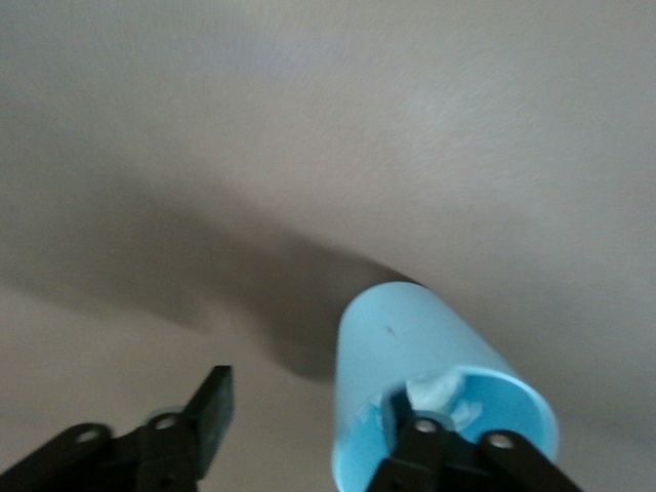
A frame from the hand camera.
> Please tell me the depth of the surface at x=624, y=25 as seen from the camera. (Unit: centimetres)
Approximately 16 centimetres.
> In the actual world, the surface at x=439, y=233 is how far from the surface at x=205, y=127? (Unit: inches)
Approximately 5 inches.
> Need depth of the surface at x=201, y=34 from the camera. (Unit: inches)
Approximately 6 inches.
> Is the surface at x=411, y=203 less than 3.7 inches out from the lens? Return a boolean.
False
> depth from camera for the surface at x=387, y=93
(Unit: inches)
Approximately 6 inches.
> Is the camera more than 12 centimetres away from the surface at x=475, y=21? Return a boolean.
True
